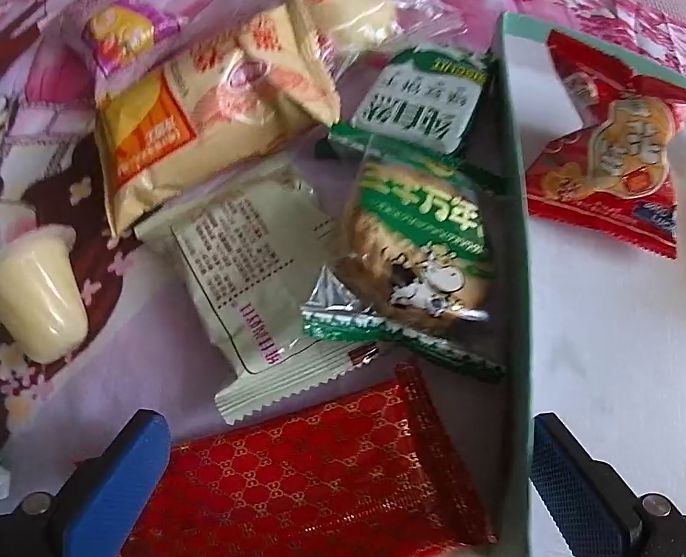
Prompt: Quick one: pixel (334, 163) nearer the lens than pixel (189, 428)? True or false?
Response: false

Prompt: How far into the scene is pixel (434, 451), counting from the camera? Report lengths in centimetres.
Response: 10.8

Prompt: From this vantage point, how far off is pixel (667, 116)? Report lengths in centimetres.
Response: 10.8

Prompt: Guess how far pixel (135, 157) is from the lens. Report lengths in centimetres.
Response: 12.9

